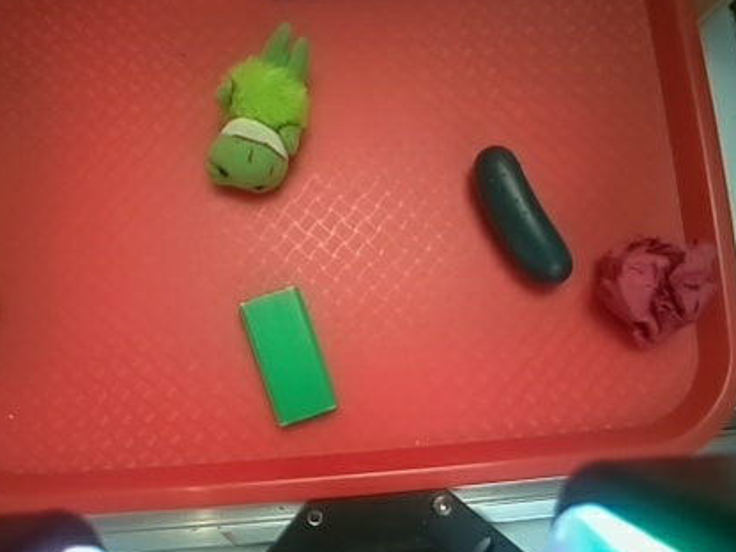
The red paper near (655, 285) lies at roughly 27.7 cm from the camera.
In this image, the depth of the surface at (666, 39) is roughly 33.0 cm.
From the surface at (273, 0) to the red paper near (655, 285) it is 24.7 cm.
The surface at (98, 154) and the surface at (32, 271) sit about 7.0 cm from each other.
